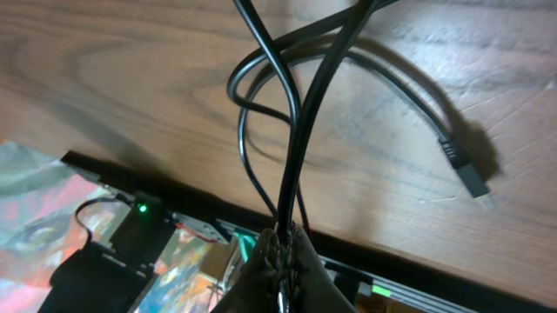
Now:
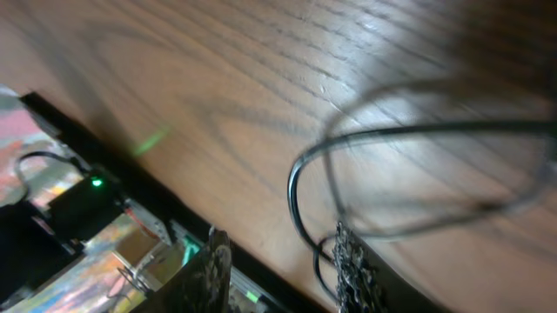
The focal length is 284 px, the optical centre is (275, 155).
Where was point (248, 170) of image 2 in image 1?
[253, 137]
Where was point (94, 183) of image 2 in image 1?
[141, 209]
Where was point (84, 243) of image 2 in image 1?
[153, 265]
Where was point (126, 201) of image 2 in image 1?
[173, 215]
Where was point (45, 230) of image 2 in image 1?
[118, 264]
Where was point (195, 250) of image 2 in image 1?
[250, 241]
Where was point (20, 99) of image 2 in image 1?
[61, 160]
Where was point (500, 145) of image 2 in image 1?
out of view
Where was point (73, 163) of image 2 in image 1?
[120, 199]
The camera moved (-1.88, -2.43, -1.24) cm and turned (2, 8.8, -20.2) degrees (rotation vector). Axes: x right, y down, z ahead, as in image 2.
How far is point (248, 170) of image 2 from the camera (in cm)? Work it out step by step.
In image 1: (253, 137)
Lens distortion: small
Without the rotation = (253, 137) rotated by (-2, -8.8, 20.2) degrees = (215, 132)
Shift in y = 132 - 170 = -38 px
Pixels from centre = 132 - 155 = -23 px
Depth = (focal length * move down - pixels from centre * move ahead) / shift = (284 * (-2.43) - (-23) * (-1.24)) / (-38) = (-690.12 - 28.52) / (-38) = -718.64 / (-38) = 18.9 cm
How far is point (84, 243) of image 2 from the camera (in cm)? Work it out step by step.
In image 1: (153, 265)
Lens distortion: small
Without the rotation = (153, 265) rotated by (-2, -8.8, 20.2) degrees = (59, 225)
Shift in x = 59 - 84 = -25 px
Pixels from centre = 59 - 275 = -216 px
Depth = (focal length * move right - pixels from centre * move ahead) / shift = (284 * (-1.88) - (-216) * (-1.24)) / (-25) = (-533.92 - 267.84) / (-25) = -801.76 / (-25) = 32.1 cm
